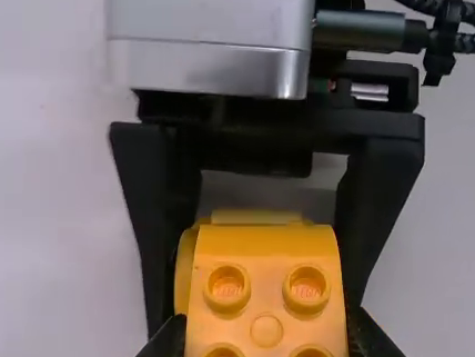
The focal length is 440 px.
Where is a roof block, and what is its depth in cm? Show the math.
Location: (266, 286)
Edge pixels: (185, 325), (346, 325)
Span in pixels = 346 − 185 = 161 px
Physical span ≈ 3.2 cm
Depth = focal length × physical span ÷ span in pixels = 440 × 3.2 ÷ 161 = 8.7 cm
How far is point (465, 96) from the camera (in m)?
0.255
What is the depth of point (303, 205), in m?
0.205
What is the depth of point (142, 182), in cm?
13.8
